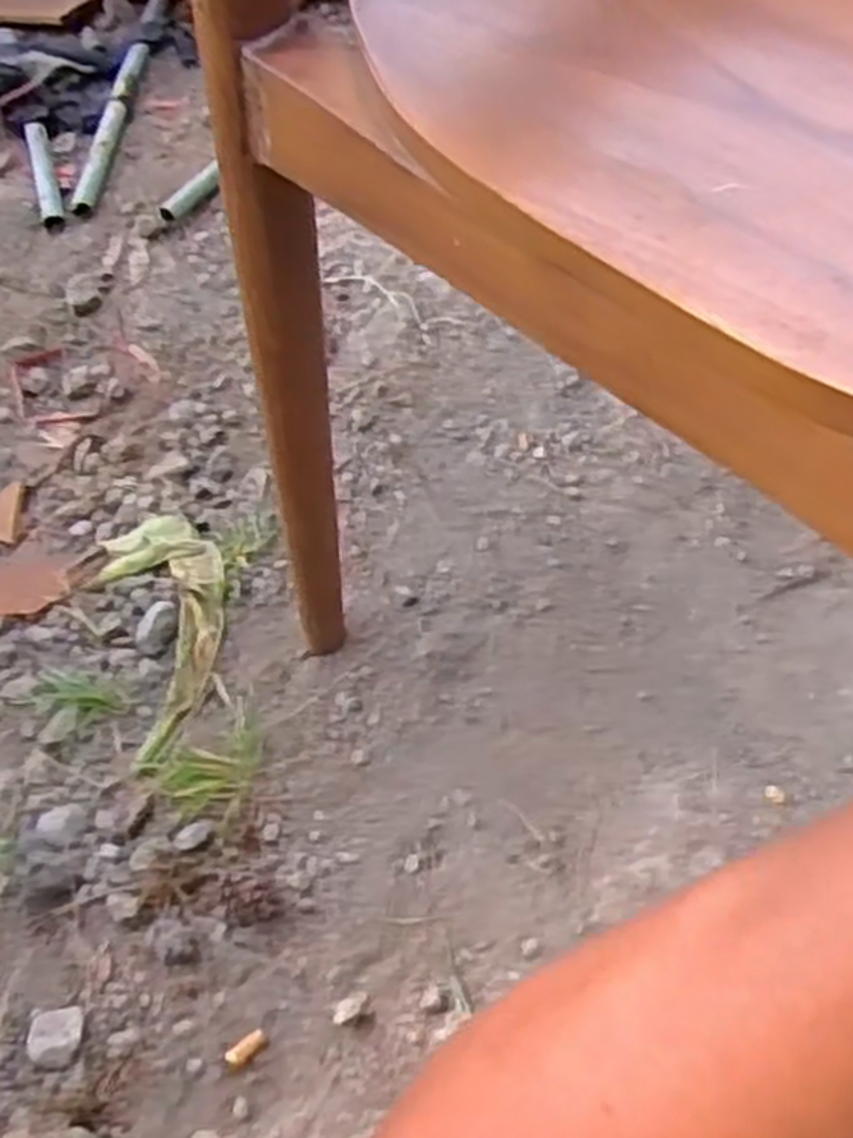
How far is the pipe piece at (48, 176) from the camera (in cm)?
107.8
